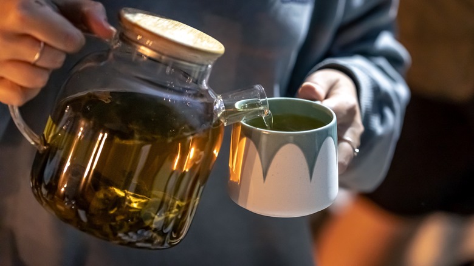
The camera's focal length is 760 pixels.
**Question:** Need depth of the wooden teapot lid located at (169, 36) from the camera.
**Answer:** 54.9 centimeters

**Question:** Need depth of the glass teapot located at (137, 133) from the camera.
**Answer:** 58.8 centimeters

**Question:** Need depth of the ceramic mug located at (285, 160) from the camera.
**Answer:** 59.6 centimeters

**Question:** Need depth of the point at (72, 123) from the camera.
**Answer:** 59.7 centimeters

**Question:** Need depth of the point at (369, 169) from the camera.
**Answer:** 88.6 centimeters

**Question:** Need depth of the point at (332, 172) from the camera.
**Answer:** 62.5 centimeters

